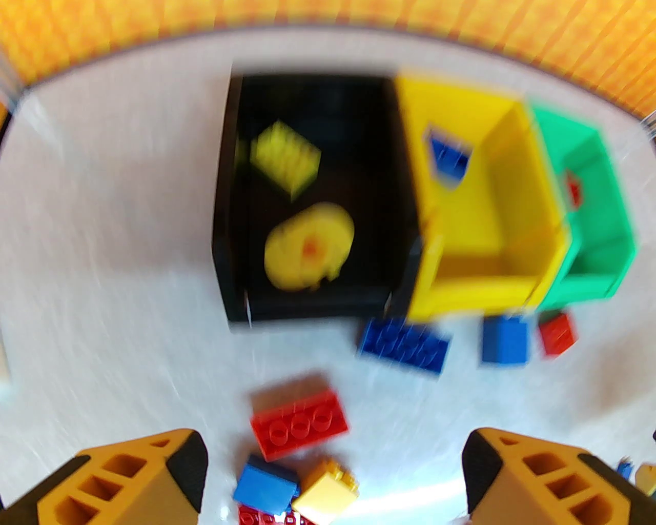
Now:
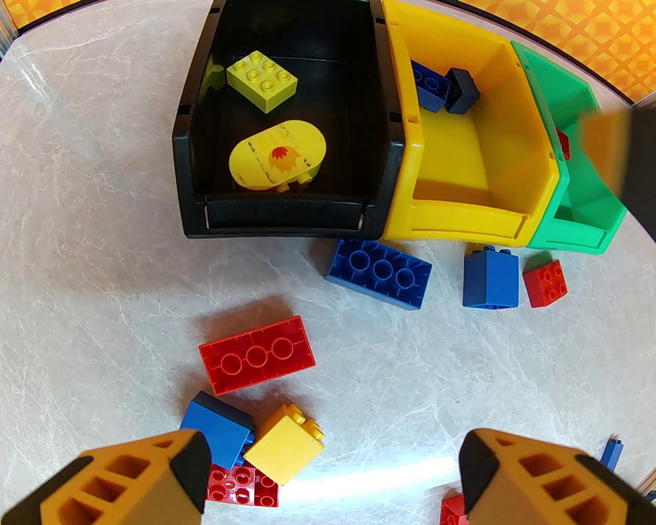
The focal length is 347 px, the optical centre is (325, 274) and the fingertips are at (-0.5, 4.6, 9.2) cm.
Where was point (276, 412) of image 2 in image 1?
[317, 468]
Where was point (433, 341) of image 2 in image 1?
[453, 399]
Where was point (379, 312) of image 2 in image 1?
[405, 379]
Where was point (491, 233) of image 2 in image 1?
[504, 302]
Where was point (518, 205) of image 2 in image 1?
[530, 268]
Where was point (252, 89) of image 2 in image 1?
[277, 178]
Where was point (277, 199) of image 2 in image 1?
[311, 297]
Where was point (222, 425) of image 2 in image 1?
[271, 481]
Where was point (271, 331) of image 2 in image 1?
[312, 407]
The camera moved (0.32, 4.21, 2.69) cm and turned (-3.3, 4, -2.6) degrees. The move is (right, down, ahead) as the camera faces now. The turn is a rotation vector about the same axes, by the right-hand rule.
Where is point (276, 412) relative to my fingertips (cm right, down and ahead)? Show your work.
In image 1: (317, 468)
Lens distortion: too large to triangulate
Depth ≈ 20.7 cm
Right of the camera ≈ -3.2 cm
Down from the camera ≈ 8.8 cm
From the fingertips = (right, down, depth) - fingertips = (-3.2, 8.8, 20.7) - (-0.5, 4.6, 9.2) = (-2.7, 4.2, 11.5) cm
Would closing now pinch that exact spot? no
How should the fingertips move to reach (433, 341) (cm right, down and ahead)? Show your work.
In image 1: (453, 399)
Lens distortion: too large to triangulate
Depth ≈ 23.9 cm
Right of the camera ≈ 7.8 cm
Down from the camera ≈ 4.9 cm
From the fingertips = (right, down, depth) - fingertips = (7.8, 4.9, 23.9) - (-0.5, 4.6, 9.2) = (8.3, 0.3, 14.7) cm
Would closing now pinch that exact spot? no
